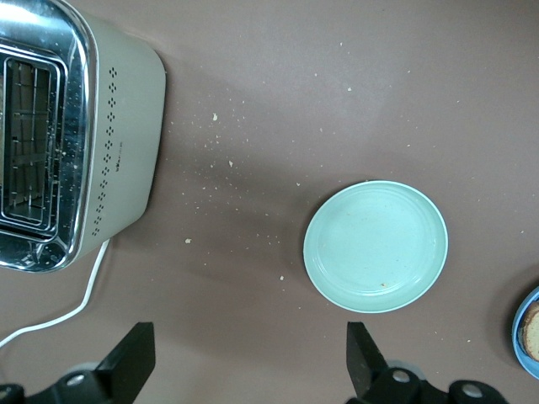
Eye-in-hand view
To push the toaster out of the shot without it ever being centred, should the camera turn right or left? Right
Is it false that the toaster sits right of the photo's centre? Yes
